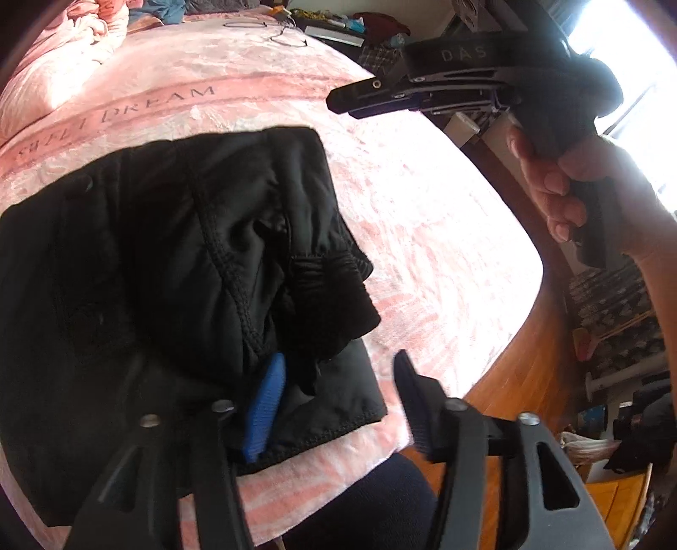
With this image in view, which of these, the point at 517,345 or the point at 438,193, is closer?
the point at 438,193

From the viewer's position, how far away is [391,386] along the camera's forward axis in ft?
0.669

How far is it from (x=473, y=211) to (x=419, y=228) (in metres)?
0.181

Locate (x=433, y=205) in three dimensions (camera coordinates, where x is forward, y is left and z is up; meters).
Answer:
(0.358, -0.142, 0.122)

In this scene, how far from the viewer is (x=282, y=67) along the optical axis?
0.421 meters

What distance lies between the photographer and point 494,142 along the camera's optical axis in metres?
1.661

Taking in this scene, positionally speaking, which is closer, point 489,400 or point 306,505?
point 306,505

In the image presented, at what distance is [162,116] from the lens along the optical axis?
9.58 inches

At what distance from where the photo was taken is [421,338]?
24.1 centimetres

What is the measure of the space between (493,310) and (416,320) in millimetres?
144

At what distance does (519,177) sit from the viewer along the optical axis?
165.9cm

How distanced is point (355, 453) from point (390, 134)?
0.485 meters

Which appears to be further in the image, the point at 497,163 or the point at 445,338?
the point at 497,163

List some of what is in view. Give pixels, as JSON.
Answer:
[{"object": "folded black pants", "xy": [169, 262]}]

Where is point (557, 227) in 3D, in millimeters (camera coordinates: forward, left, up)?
(99, -116, 32)

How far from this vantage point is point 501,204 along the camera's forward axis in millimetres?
511

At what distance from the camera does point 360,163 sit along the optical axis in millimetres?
331

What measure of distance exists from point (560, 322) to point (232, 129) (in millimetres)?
1980
